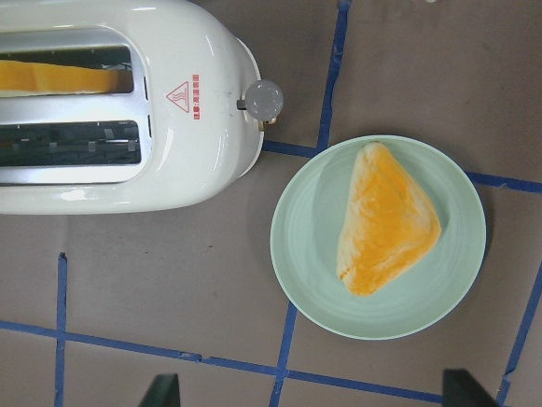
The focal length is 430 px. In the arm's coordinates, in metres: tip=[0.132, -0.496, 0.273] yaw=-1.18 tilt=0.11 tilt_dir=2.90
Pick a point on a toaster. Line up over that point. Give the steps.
Toaster: at (163, 142)
Spot straight below the gripper: (307, 233)
Gap right in the picture ~ -0.087 m
Gap up in the picture ~ 0.089 m
Picture right, in the arm's axes = (cos(yaw), sin(yaw)) = (cos(-1.18), sin(-1.18)) = (0.381, -0.925)
Picture up, in the arm's axes = (-sin(yaw), cos(yaw)) = (0.925, 0.381)
Move = gap right * picture right + gap up * picture up = -0.087 * (0.381, -0.925) + 0.089 * (0.925, 0.381) = (0.049, 0.114) m
New position = tip + move = (0.132, -0.496) + (0.049, 0.114) = (0.181, -0.382) m
Distance to move = sqrt(0.049**2 + 0.114**2) = 0.124 m
Lined up already (within 0.02 m)? 0.124 >= 0.02, so no
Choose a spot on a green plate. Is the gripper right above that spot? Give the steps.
Green plate: at (422, 294)
Spot straight below the gripper: (307, 233)
Gap right in the picture ~ 0.114 m
Gap up in the picture ~ -0.063 m
Picture right, in the arm's axes = (cos(yaw), sin(yaw)) = (cos(-1.18), sin(-1.18)) = (0.381, -0.925)
Picture up, in the arm's axes = (-sin(yaw), cos(yaw)) = (0.925, 0.381)
Move = gap right * picture right + gap up * picture up = 0.114 * (0.381, -0.925) + (-0.063) * (0.925, 0.381) = (-0.015, -0.129) m
New position = tip + move = (0.132, -0.496) + (-0.015, -0.129) = (0.117, -0.625) m
Distance to move = sqrt((-0.015)**2 + (-0.129)**2) = 0.130 m
Lined up (within 0.02 m)? 0.130 >= 0.02, so no
